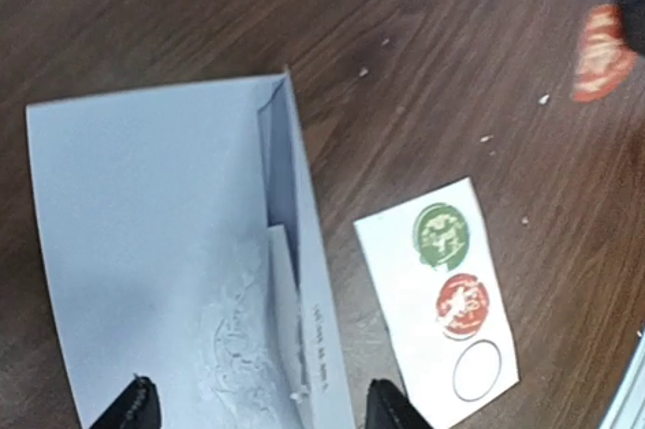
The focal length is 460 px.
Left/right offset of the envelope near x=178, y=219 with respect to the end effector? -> Left: 3.3 cm
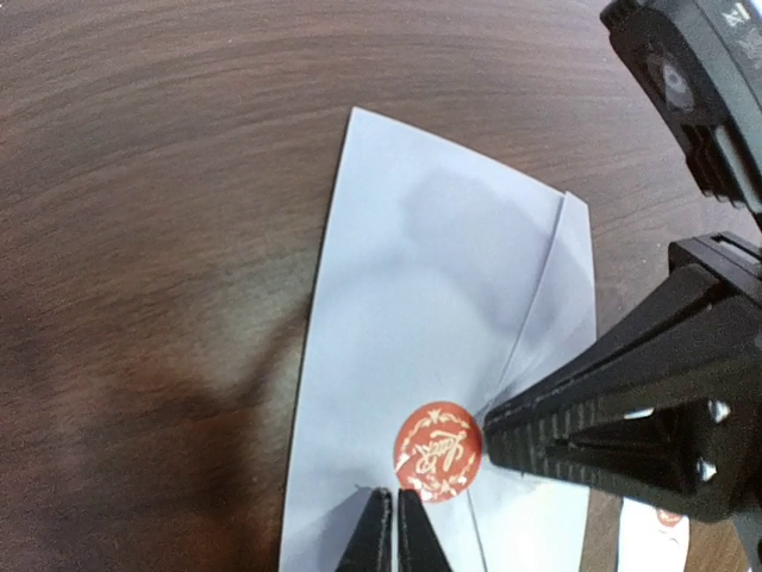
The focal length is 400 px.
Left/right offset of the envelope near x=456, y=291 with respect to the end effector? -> Right: 1.9 cm
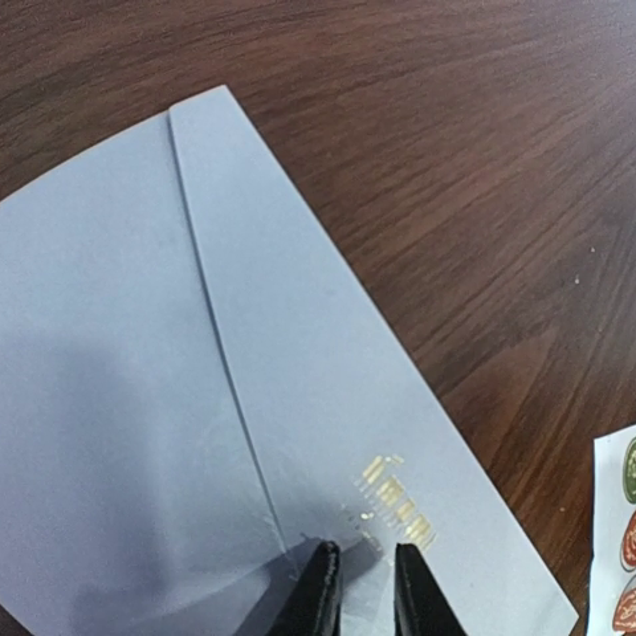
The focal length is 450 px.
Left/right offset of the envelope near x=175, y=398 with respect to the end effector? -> Left: 3.9 cm
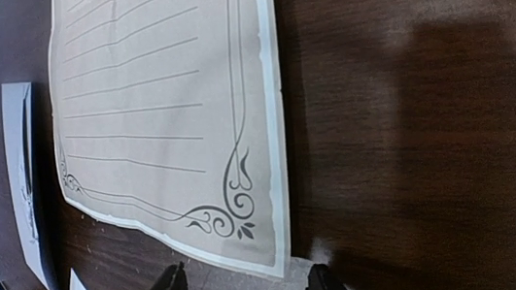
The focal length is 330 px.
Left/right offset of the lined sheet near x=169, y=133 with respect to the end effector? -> Left: 3.2 cm
